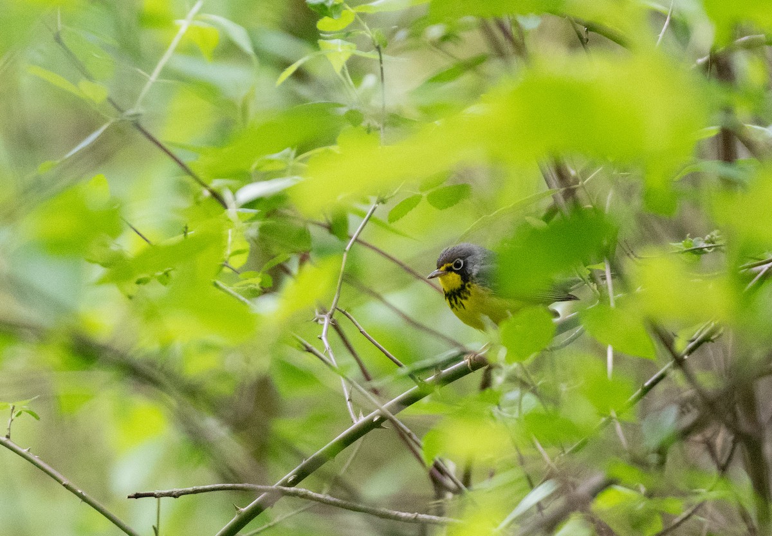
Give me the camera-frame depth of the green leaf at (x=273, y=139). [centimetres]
65.7 cm, roughly.
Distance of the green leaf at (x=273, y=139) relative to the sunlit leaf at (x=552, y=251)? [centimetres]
18.7 cm or so.
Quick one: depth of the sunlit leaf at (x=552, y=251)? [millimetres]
Roughly 654 mm.
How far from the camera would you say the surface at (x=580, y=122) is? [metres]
0.622 m, roughly.
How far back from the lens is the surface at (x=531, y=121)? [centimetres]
Its depth is about 62.0 cm.
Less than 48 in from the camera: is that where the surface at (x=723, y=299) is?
yes
